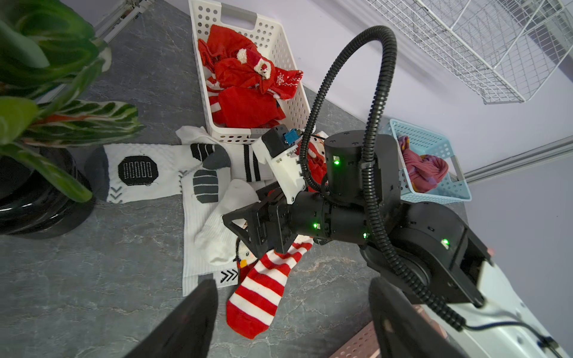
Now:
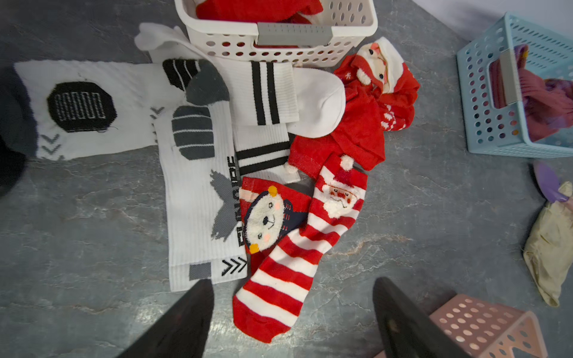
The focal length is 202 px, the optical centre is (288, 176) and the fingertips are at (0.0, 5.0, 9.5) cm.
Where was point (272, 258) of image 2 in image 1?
[255, 269]
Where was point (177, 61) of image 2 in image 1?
[200, 144]
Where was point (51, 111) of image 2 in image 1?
[119, 172]
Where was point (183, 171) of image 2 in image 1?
[198, 210]
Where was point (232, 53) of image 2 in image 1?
[233, 140]
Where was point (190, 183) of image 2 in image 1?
[201, 218]
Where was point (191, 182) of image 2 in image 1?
[202, 218]
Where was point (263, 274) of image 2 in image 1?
[249, 281]
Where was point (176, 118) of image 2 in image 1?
[196, 177]
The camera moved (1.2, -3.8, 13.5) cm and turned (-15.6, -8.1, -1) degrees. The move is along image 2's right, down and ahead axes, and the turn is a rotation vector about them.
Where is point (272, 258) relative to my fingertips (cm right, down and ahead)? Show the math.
In image 1: (255, 269)
Lens distortion: small
With the camera's turn undone = (255, 269) rotated by (15.6, 8.1, 1) degrees = (284, 207)
Disparity in y = 207 - 258 = -51 px
Pixels from centre = 207 - 176 = 31 px
Depth = (focal length * move down - pixels from centre * move ahead) / disparity = (202 * (-3.8) - 31 * 13.5) / (-51) = (-767.6 - 418.5) / (-51) = -1186.1 / (-51) = 23.3 cm
Right of the camera: about -1.9 cm
Down from the camera: about 8.9 cm
From the fingertips = (right, down, depth) - fingertips = (-1.9, 8.9, 23.3) - (0.0, 5.0, 9.5) = (-1.9, 3.9, 13.8) cm
Would the fingertips close on that exact spot? no
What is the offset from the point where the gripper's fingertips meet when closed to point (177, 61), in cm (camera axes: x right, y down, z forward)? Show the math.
In image 1: (200, 144)
Lens distortion: small
With the camera's turn undone = (200, 144) rotated by (15.6, 8.1, 1) degrees = (228, 85)
Disparity in x = 228 - 177 = 51 px
Pixels from centre = 228 - 288 = -60 px
Depth = (focal length * move right - pixels from centre * move ahead) / disparity = (202 * 1.2 - (-60) * 13.5) / 51 = (242.4 - (-810)) / 51 = 1052.4 / 51 = 20.6 cm
Right of the camera: about -11.4 cm
Down from the camera: about -11.0 cm
From the fingertips = (right, down, depth) - fingertips = (-11.4, -11.0, 20.6) - (0.0, 5.0, 9.5) = (-11.4, -16.0, 11.1) cm
Would the fingertips close on that exact spot? no
